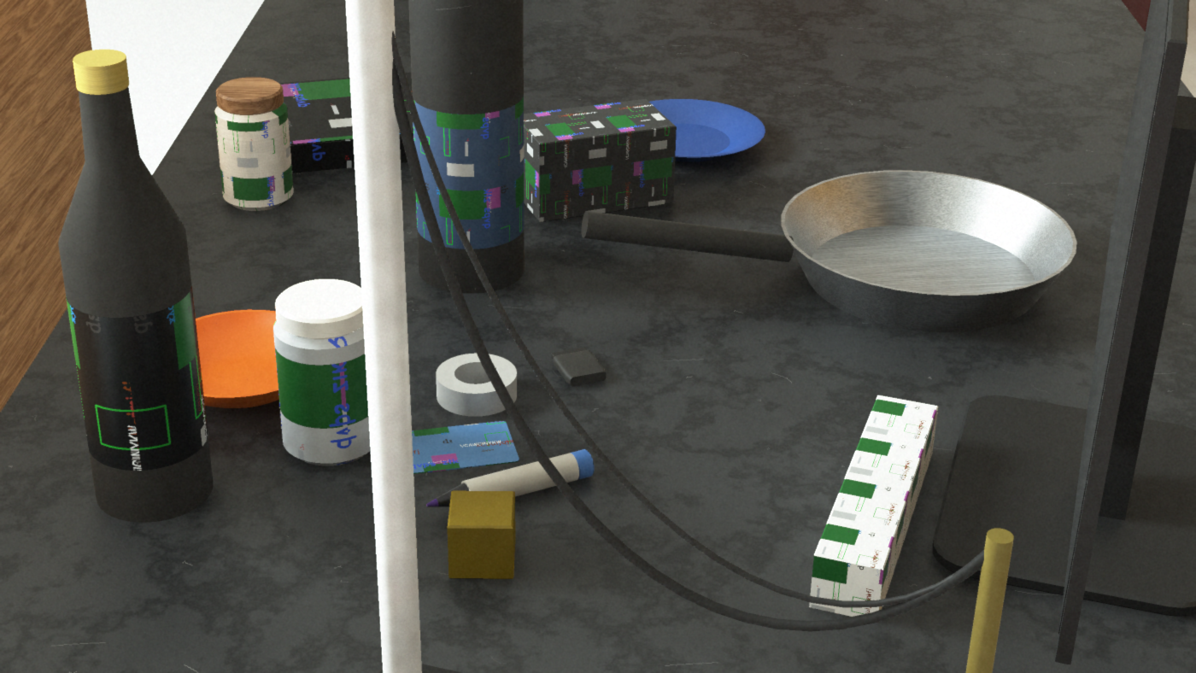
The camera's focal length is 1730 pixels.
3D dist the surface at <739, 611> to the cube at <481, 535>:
25.0 cm
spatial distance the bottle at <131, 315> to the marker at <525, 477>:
27.4 cm
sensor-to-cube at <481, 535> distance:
105.5 cm
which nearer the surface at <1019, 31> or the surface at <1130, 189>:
The surface at <1130, 189>
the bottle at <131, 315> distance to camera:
104.8 cm
